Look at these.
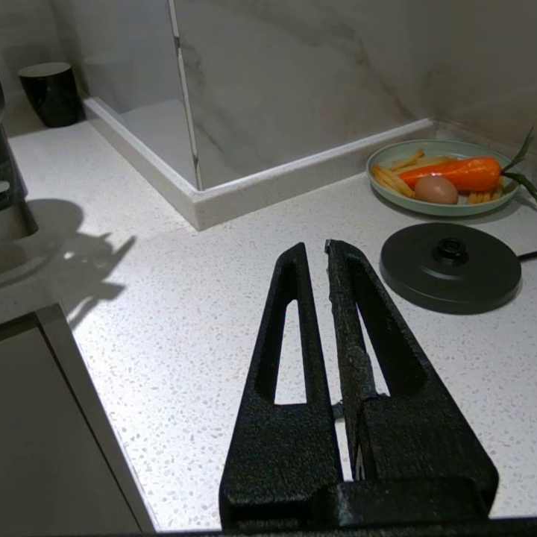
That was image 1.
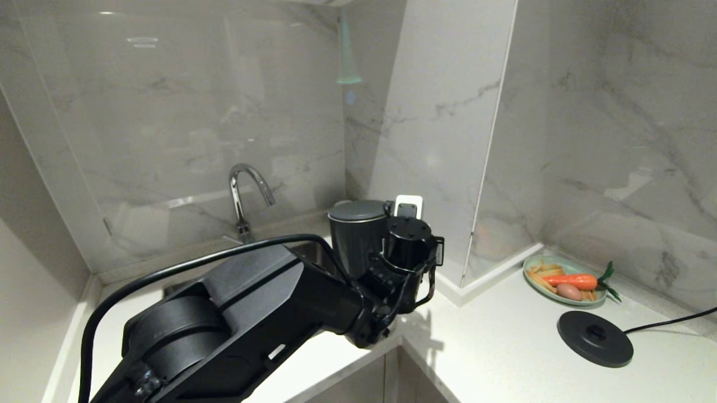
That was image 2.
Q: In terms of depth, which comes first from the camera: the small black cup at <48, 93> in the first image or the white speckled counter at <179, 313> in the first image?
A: The white speckled counter.
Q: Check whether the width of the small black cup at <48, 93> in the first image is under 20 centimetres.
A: Yes
